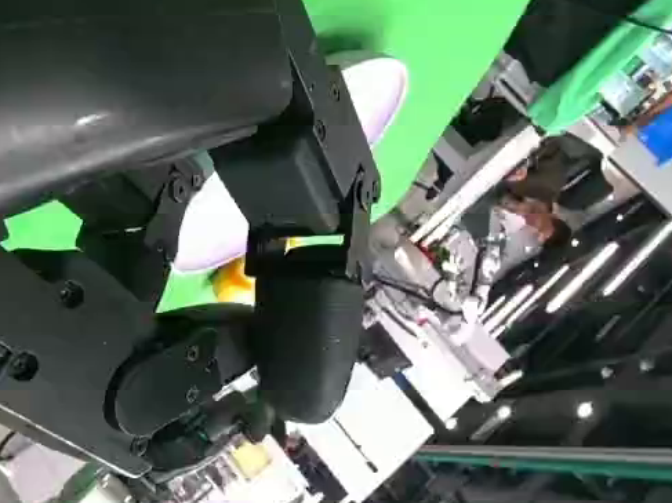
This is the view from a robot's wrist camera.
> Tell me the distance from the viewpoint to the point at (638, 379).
Approx. 4.36 m
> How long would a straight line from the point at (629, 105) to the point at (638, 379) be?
Approx. 4.07 m
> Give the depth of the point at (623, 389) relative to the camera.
Approx. 4.39 m
